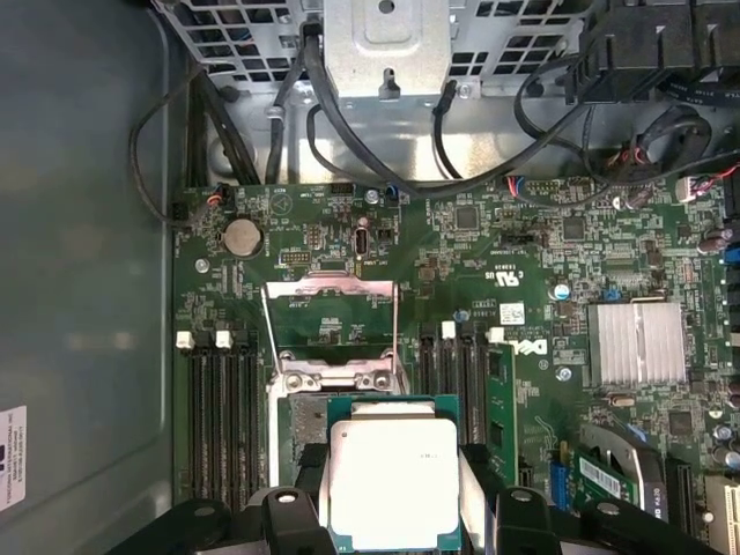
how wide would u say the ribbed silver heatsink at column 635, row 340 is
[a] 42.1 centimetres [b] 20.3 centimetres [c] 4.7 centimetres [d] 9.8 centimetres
c
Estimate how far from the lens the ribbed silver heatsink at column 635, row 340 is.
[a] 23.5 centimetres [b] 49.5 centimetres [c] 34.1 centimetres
a
